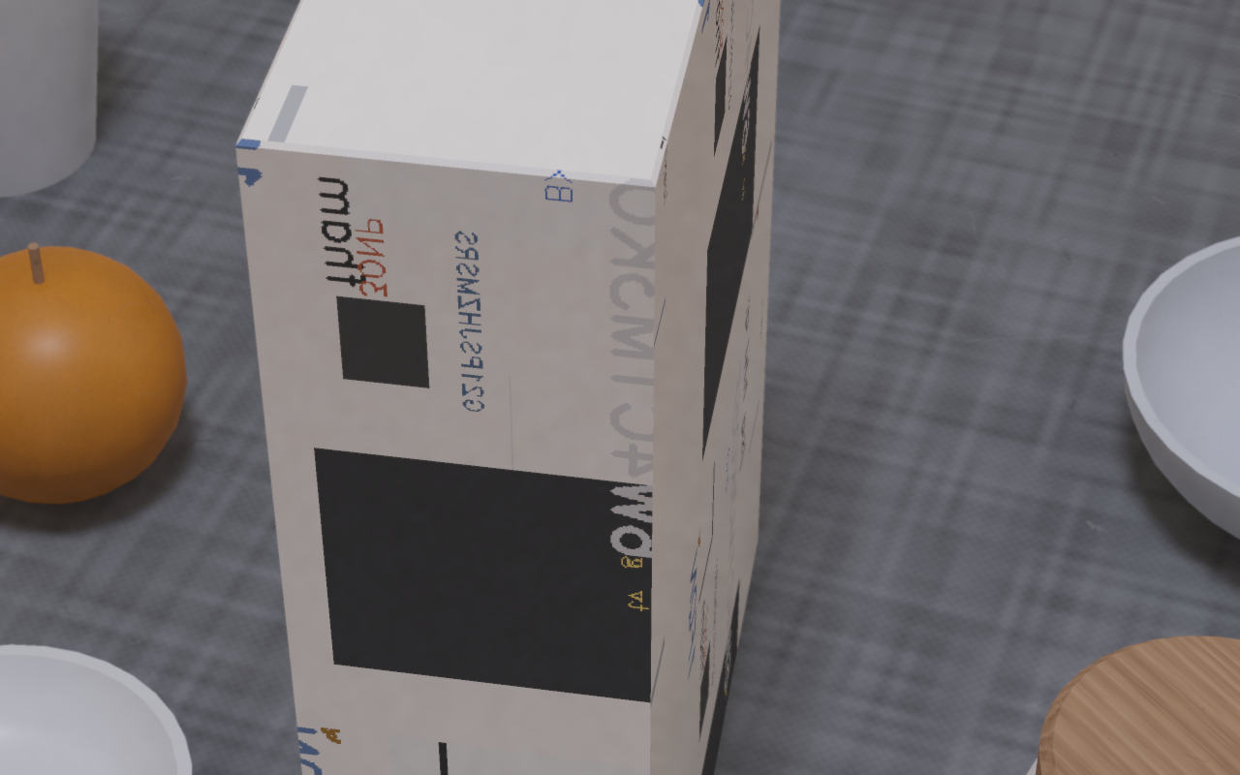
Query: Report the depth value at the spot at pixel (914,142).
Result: 0.810 meters
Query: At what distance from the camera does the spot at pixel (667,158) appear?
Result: 0.429 meters
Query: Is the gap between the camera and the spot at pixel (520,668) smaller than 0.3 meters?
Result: no
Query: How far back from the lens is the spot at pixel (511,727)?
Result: 0.497 meters
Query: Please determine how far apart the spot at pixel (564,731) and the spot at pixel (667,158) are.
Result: 0.114 meters
